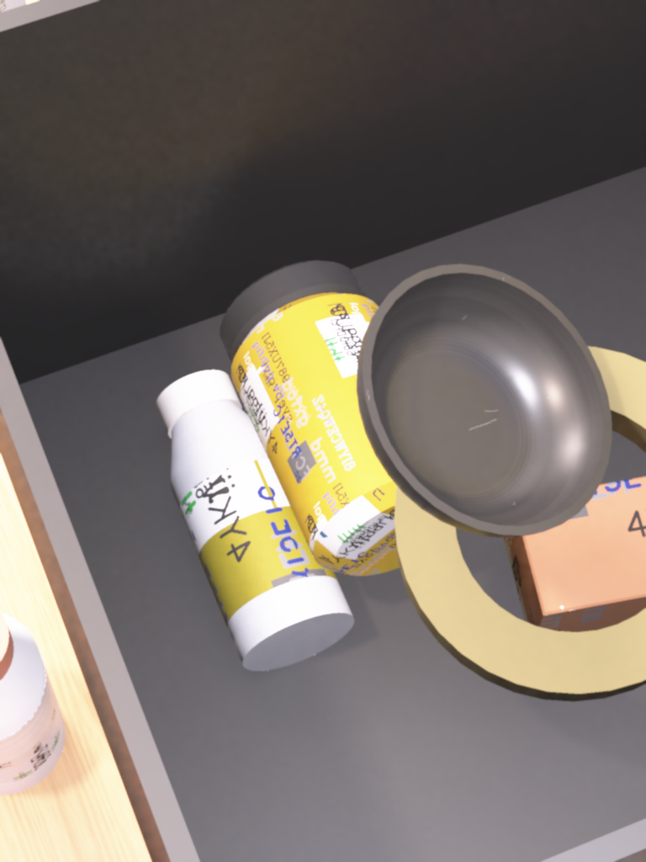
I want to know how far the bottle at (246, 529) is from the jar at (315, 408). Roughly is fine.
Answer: 5 cm
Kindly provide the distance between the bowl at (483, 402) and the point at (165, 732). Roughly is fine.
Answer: 18 cm
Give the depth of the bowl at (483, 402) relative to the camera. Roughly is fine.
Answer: 64 cm
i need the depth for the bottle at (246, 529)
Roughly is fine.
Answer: 71 cm
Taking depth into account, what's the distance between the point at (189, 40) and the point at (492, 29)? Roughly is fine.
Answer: 12 cm
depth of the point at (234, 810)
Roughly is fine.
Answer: 71 cm
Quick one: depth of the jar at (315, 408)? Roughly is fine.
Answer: 69 cm
